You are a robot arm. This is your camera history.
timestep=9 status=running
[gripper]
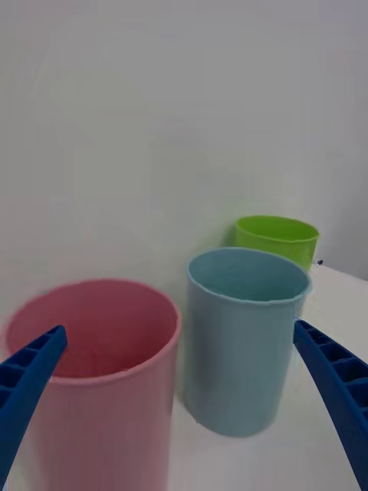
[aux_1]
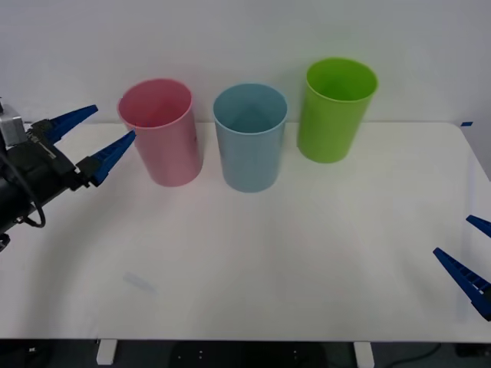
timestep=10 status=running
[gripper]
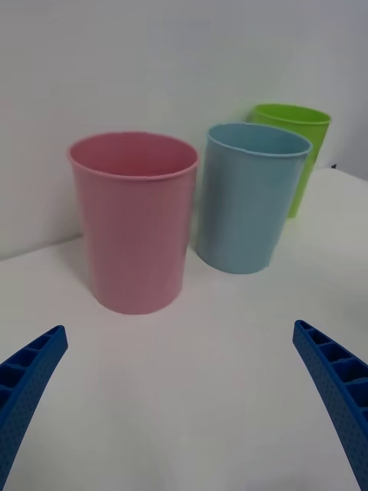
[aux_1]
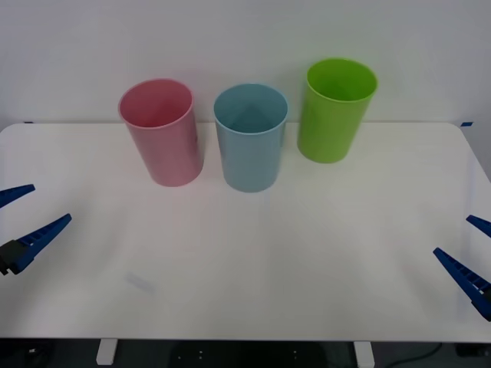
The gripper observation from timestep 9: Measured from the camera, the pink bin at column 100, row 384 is 22.6 cm away.
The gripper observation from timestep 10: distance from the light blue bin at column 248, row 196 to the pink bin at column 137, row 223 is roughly 19.0 cm
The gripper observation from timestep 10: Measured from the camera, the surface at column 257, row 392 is 36.6 cm away.
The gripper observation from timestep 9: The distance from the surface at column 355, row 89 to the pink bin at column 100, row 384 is 89.8 cm.
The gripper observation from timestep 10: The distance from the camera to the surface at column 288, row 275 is 55.3 cm.
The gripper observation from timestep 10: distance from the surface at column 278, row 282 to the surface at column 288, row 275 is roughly 3.0 cm
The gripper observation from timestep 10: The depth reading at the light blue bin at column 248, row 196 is 45.7 cm.
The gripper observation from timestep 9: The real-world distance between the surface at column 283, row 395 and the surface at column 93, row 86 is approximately 54.2 cm.
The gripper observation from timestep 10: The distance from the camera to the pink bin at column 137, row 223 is 35.6 cm.
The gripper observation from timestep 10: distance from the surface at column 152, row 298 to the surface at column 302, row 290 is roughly 26.5 cm
